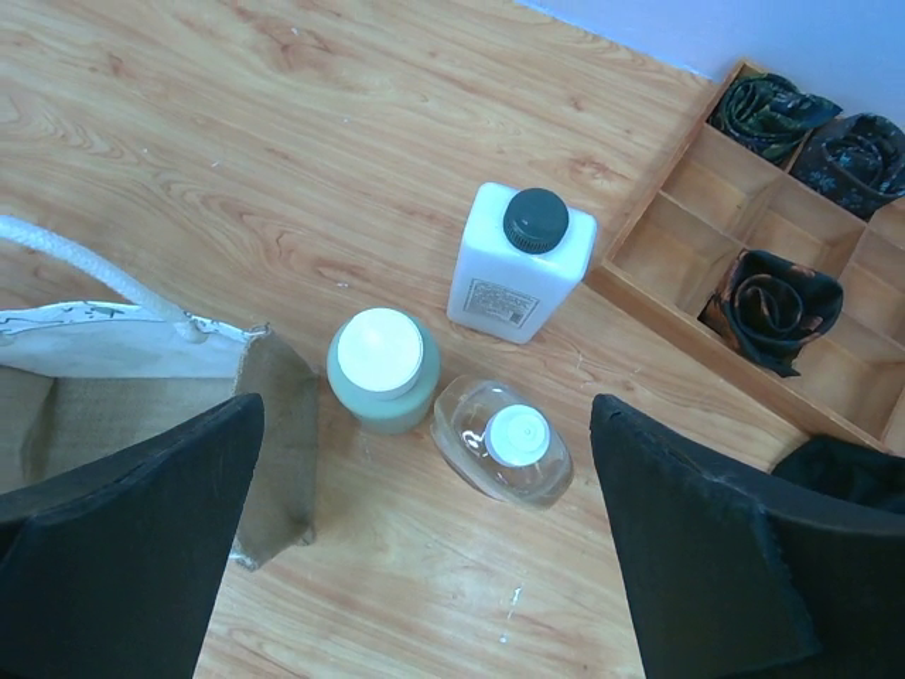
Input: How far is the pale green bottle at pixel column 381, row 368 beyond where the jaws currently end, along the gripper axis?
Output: 0.098 m
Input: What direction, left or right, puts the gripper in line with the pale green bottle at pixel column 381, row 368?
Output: Left
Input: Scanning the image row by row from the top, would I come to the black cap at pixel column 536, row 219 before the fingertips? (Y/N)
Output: Y
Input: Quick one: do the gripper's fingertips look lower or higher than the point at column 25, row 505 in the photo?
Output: Higher
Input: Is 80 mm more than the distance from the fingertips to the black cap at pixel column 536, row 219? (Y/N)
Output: N
